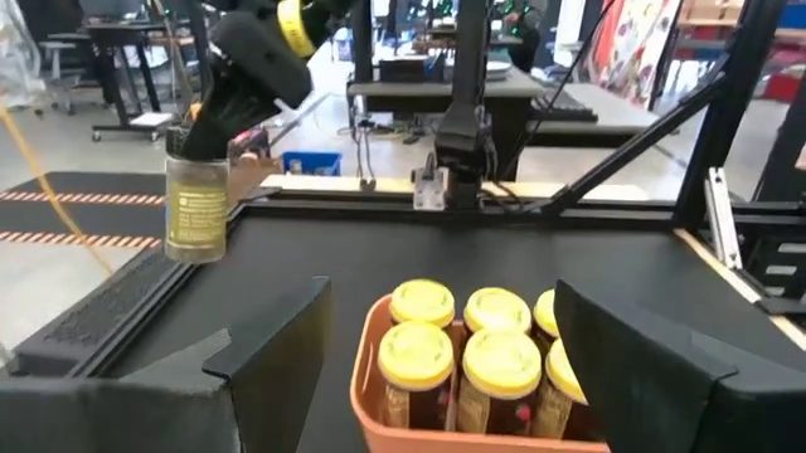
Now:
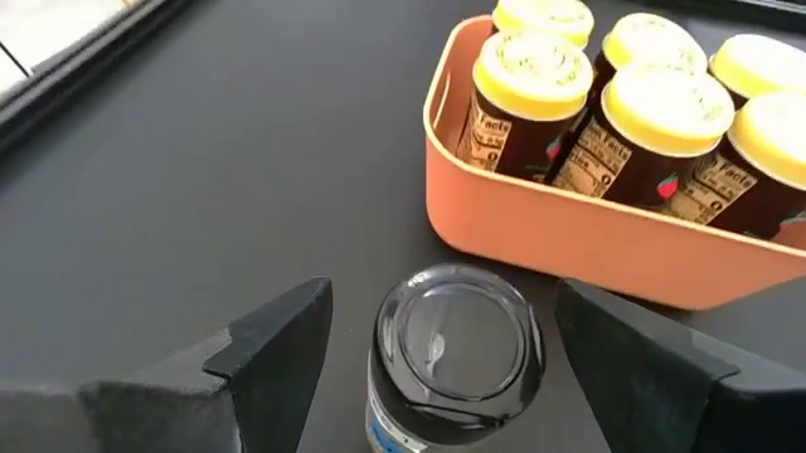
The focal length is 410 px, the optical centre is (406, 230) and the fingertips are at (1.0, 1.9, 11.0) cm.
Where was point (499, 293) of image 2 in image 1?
out of view
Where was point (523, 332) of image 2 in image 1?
out of view
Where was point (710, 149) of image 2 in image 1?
[535, 386]
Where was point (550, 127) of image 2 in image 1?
[434, 391]
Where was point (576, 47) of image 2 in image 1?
[440, 329]
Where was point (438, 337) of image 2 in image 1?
out of view
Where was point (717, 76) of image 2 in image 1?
[538, 322]
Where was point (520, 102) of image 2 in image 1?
[409, 381]
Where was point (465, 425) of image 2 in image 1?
out of view
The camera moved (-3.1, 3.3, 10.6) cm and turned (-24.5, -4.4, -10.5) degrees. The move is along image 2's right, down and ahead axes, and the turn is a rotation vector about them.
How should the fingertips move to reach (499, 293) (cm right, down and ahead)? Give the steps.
Match in image 1: out of view, so can't triangulate
Estimated depth ≈ 10.8 cm
Right of the camera = (x - centre x) * depth / focal length = (499 - 406) * 10.8 / 410 = 2.4 cm
Down from the camera = (y - centre y) * depth / focal length = (293 - 230) * 10.8 / 410 = 1.7 cm
From the fingertips = (right, down, depth) - fingertips = (2.4, 1.7, 10.8) - (1.0, 1.9, 11.0) = (1.4, -0.2, -0.2) cm
Between the fingers? yes
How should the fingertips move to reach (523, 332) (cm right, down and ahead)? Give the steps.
Match in image 1: out of view, so can't triangulate
Estimated depth ≈ 10.3 cm
Right of the camera = (x - centre x) * depth / focal length = (523 - 406) * 10.3 / 410 = 2.9 cm
Down from the camera = (y - centre y) * depth / focal length = (332 - 230) * 10.3 / 410 = 2.6 cm
From the fingertips = (right, down, depth) - fingertips = (2.9, 2.6, 10.3) - (1.0, 1.9, 11.0) = (1.9, 0.7, -0.7) cm
Between the fingers? yes
